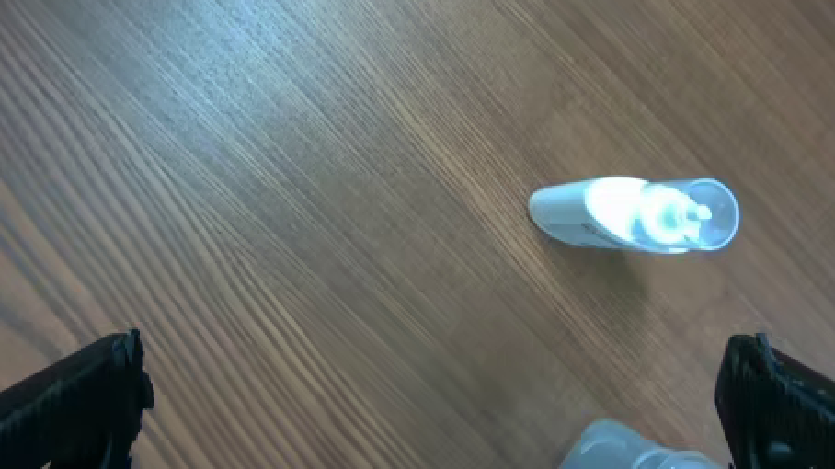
### Please report the left/right offset of the white bottle at (615,210) from the gripper. Answer in a sentence.
The lateral shift required before the jaws line up with the white bottle at (615,210) is 8.5cm to the right.

### Tool tip moves 11cm along its heading. Still short of the white bottle at (615,210) afterwards? Answer yes or no.
Yes.

